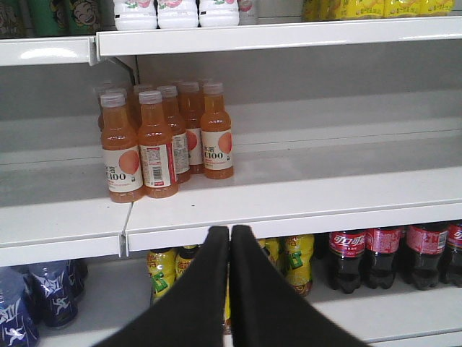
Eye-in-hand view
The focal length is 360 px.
| the orange juice bottles aperture needed (meters) | 0.059 |
| physical length of the orange juice bottles (meters) | 0.199 |
| camera-nearest of the coke and the shelf lip | shelf lip |
| direct distance the orange juice bottles–the shelf lip (meters) | 0.263 |
